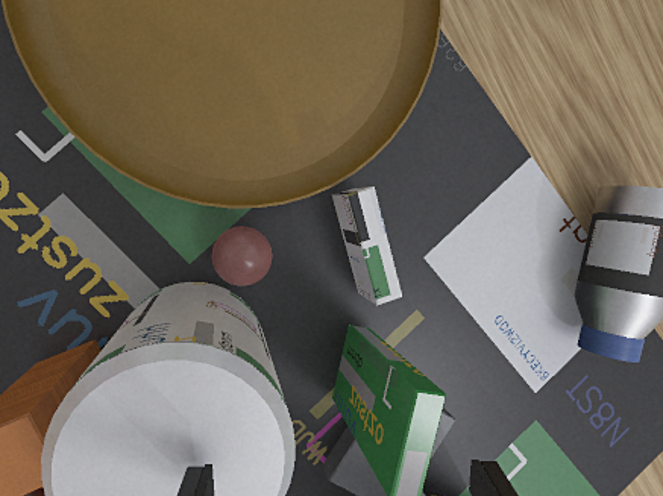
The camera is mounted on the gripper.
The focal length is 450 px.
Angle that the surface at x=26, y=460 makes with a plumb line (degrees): 90
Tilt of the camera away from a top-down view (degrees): 15
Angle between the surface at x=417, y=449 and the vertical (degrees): 90
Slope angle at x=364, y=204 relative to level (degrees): 0
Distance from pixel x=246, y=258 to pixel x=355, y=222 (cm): 5.4
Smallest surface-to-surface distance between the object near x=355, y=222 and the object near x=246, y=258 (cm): 4.0
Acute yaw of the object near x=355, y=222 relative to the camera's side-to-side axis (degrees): 74
